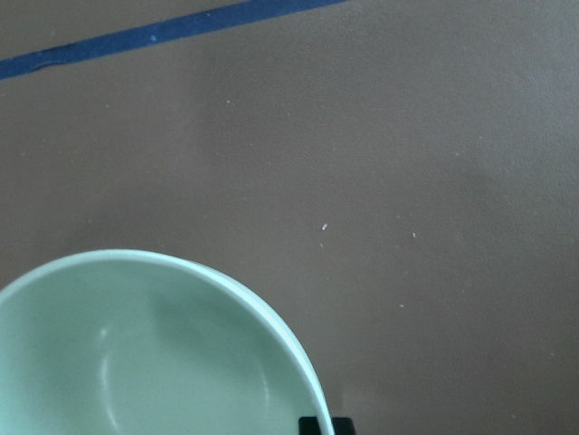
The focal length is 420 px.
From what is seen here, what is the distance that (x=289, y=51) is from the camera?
0.185m

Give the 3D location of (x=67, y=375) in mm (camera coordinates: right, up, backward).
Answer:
(-98, -70, -182)

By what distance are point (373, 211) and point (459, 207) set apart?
0.035m

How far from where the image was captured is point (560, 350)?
16.5 centimetres

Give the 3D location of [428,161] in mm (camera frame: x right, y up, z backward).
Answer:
(58, 23, -175)

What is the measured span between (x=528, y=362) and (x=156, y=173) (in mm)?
178

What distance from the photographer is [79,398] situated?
18.5 centimetres

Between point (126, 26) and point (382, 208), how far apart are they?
0.147 m

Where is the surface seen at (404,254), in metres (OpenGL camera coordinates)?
(0.048, -0.016, -0.175)

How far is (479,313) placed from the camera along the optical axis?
170 mm

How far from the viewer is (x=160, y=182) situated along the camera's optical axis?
19.3cm

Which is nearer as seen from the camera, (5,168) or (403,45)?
(403,45)

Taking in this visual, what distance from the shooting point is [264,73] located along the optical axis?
18.7 centimetres

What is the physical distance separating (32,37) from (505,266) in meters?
0.243

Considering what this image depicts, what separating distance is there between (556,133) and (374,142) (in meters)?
0.072

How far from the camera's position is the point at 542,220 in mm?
167

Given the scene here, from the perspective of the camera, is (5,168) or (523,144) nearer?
(523,144)

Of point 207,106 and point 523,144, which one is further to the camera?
point 207,106

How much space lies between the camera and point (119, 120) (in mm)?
197

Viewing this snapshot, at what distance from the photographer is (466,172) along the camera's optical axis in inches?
6.79
